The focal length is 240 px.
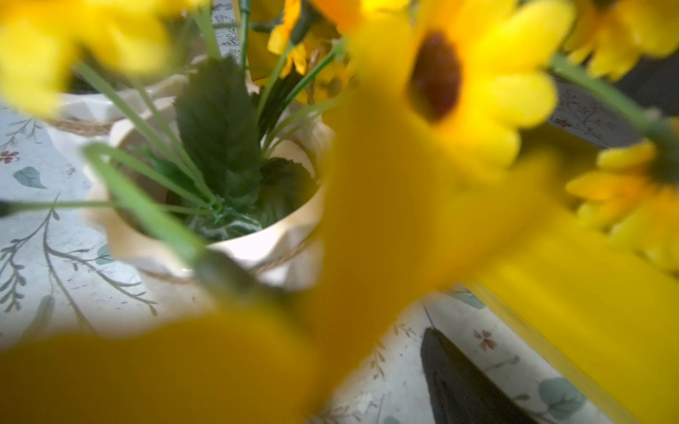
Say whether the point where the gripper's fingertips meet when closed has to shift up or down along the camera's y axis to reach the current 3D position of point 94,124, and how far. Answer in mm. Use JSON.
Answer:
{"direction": "up", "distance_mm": 87}

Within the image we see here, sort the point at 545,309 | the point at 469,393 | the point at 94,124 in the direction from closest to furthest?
1. the point at 469,393
2. the point at 94,124
3. the point at 545,309

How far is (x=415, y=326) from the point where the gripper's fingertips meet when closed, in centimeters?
6.1

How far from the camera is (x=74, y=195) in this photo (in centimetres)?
16.6

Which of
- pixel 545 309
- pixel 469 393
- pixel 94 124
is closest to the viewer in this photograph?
pixel 469 393

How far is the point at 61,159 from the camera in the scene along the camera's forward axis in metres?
0.18

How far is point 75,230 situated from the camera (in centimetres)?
15.2

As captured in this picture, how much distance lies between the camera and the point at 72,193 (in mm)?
167

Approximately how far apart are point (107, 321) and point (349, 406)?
5.10 inches

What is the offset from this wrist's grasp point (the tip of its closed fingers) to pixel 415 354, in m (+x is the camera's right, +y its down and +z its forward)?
(0.044, 0.021, 0.029)

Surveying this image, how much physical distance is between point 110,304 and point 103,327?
0.01 metres

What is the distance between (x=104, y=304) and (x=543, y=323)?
0.795 ft

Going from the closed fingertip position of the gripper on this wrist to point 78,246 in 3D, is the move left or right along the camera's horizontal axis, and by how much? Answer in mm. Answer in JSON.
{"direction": "left", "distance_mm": 155}

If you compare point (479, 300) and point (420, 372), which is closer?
point (420, 372)

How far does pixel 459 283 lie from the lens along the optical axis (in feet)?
0.48

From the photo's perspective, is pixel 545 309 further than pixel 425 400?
Yes

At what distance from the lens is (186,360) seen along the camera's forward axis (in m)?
0.09

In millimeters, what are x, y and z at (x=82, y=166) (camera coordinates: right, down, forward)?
(-185, -29, 177)

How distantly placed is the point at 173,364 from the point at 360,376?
82mm

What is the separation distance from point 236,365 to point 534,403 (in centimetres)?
14.2

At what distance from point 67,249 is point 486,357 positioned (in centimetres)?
24.9

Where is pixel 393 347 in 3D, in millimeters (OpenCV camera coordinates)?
(34, 69, 126)

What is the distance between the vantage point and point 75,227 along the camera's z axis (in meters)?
0.15

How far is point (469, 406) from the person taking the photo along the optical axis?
66 millimetres

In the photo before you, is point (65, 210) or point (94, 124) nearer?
point (94, 124)

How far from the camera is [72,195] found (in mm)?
166

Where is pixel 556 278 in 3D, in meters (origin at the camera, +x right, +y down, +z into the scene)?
(0.140, 0.041, 0.147)
